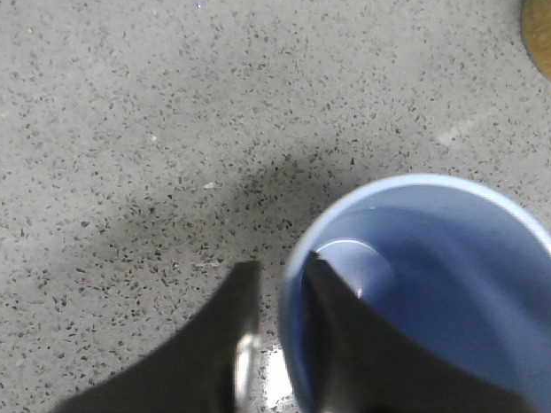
The distance from the camera to point <345, 242> is 8.2 inches.
A straight line from point <169, 333> to point <345, 242> would be 3.6 inches long.
The picture puts point <84, 291> at a depth of 8.1 inches.
Of point <169, 333> and point <500, 222>, the shallower in depth is point <500, 222>.
Of point <454, 9> and point <34, 340>, the one in front from the camera's view is point <34, 340>.
A string stretched from point <454, 9> to point <500, 222> would measure 6.2 inches.
